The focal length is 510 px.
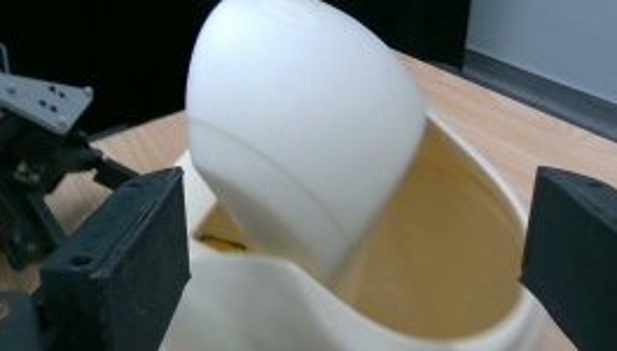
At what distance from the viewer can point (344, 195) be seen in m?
0.136

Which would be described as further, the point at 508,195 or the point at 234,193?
the point at 508,195

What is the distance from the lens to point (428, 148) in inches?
8.07

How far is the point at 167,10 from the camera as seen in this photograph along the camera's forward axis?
136.5 centimetres

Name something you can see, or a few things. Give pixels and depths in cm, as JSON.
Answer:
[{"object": "tilted lid", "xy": [304, 118], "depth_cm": 13.5}]

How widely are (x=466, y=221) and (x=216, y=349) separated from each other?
0.374ft

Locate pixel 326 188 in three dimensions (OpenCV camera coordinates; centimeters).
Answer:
(0.5, 0.3, 13.3)

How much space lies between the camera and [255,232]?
133mm

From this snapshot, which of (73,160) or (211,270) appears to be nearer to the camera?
(211,270)

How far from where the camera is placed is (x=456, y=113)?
525 mm

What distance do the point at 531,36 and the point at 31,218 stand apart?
167.7cm

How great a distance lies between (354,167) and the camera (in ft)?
0.454

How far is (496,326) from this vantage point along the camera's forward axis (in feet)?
0.460

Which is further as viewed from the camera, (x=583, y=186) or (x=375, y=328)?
(x=375, y=328)

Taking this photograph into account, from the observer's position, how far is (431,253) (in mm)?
216

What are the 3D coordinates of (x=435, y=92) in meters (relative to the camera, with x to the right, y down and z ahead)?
(0.143, -0.093, 0.568)

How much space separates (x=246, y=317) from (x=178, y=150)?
1.383 ft
